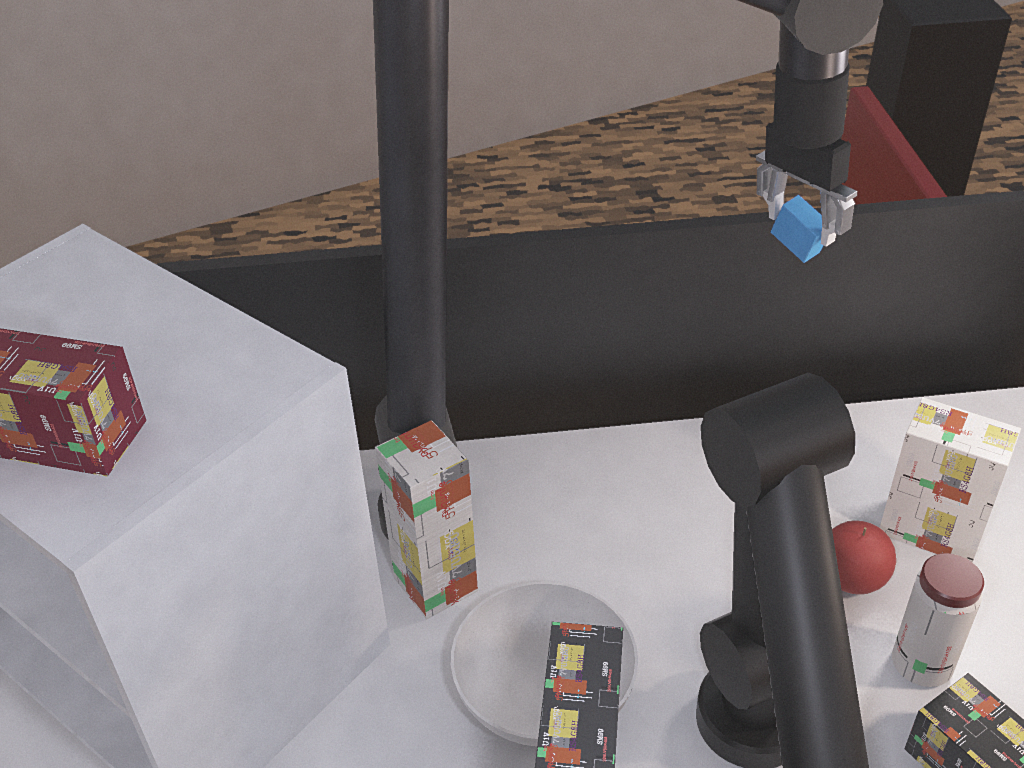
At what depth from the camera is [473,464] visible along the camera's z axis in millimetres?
1406

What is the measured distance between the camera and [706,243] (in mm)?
1355

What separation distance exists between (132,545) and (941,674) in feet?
2.538

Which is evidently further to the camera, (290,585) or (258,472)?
(290,585)

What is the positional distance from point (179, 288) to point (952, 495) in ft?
2.646

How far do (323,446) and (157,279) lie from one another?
0.770 feet

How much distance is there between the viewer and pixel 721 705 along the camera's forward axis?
1110 mm

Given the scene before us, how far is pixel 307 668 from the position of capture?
110.3 centimetres

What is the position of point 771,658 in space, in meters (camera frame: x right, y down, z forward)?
(0.196, 0.207, 0.879)

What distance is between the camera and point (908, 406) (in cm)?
146.2

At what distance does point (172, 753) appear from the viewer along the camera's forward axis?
985 mm

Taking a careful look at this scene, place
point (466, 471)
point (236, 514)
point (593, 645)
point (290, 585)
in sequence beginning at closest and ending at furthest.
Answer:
point (593, 645) < point (236, 514) < point (290, 585) < point (466, 471)

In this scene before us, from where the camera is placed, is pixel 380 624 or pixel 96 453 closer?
pixel 96 453

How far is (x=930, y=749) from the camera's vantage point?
1074 millimetres

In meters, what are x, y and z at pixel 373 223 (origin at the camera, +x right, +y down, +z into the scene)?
(-0.402, -0.466, 3.381)

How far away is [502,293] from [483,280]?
30 mm

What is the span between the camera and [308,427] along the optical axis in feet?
3.124

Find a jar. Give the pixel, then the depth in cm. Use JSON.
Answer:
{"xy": [938, 619], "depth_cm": 108.6}
